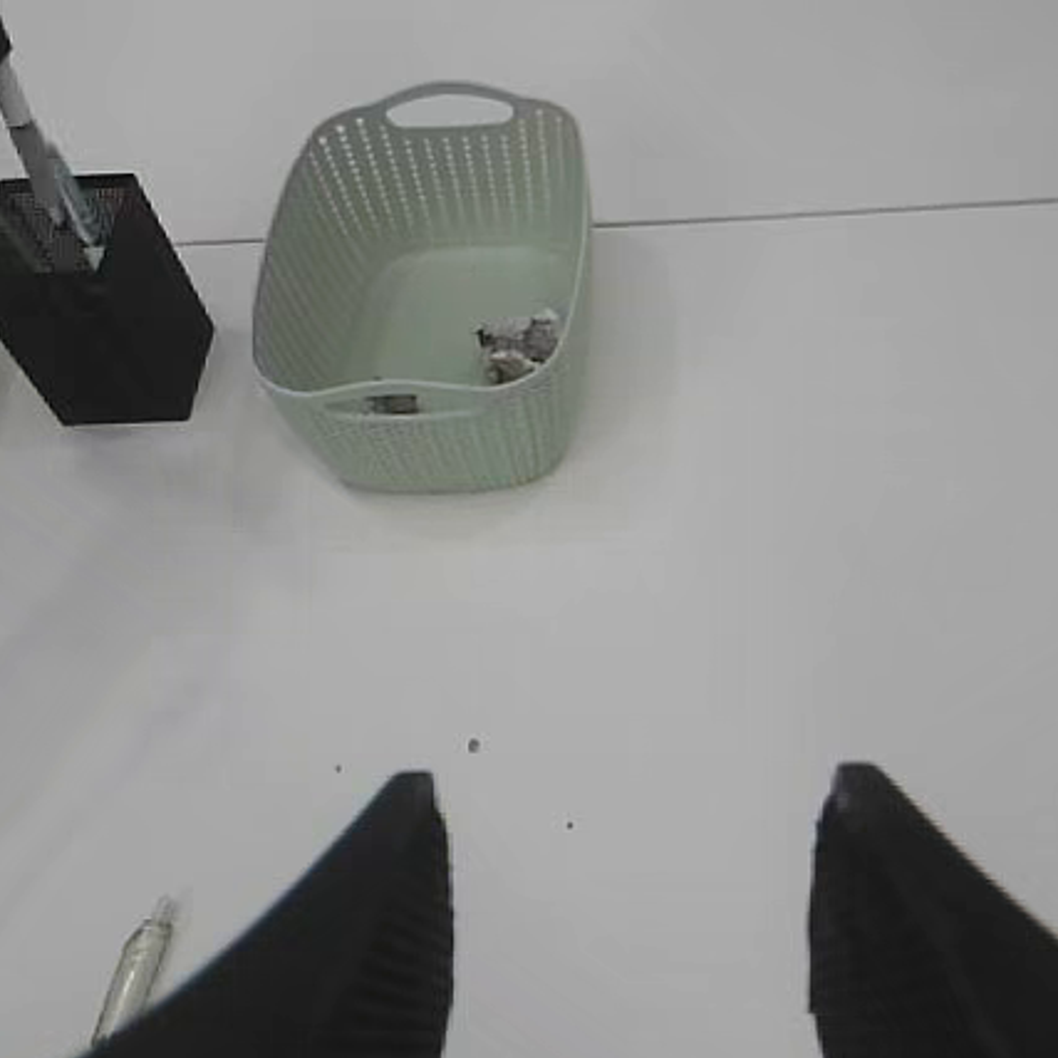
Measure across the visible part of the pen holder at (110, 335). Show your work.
Physical size ~ 9.4 cm
Edges: (8, 346), (176, 256)
Apparent size = sqrt((176 - 8)**2 + (346 - 256)**2) = 191 px
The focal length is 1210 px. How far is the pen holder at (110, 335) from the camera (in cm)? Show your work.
Distance = focal length * physical size / apparent size = 1210 * 9.4 / 191 = 59.5 cm
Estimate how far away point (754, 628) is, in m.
0.561
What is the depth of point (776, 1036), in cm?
46.3
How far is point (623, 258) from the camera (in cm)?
70.5
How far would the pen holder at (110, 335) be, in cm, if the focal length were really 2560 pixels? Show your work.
Distance = focal length * physical size / apparent size = 2560 * 9.4 / 191 = 126.0 cm
